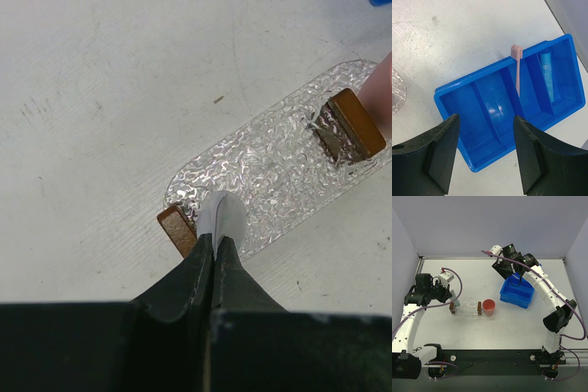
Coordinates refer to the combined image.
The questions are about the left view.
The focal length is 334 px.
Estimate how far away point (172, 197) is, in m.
0.345
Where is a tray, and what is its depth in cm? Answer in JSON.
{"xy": [279, 173], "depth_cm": 34.8}
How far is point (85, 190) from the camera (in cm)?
34.4
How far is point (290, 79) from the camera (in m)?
0.352
